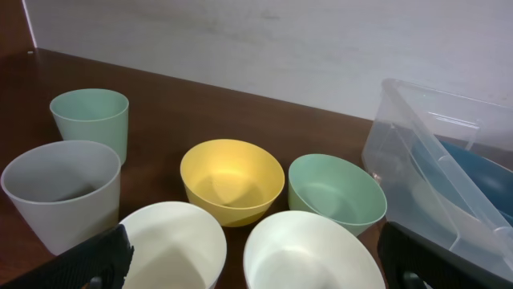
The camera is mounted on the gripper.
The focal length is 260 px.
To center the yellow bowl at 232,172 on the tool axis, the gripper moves 34 mm to the left and 120 mm down.
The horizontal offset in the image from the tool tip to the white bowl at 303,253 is 48 mm to the right.
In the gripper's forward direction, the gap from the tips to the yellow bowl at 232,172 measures 235 mm.
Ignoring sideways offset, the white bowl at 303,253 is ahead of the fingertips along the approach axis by 123 mm.
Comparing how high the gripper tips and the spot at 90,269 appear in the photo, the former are higher.
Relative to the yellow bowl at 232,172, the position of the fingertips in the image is lower.
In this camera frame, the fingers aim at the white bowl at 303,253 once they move down.
